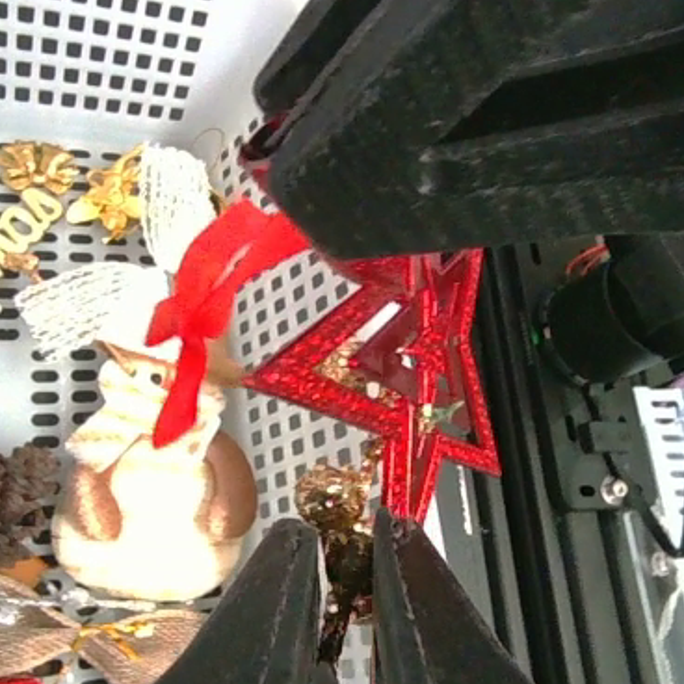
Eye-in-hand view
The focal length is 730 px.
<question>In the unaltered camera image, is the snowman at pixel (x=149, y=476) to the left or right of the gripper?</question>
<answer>Left</answer>
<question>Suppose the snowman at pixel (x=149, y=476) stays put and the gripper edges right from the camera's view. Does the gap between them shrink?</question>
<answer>No</answer>
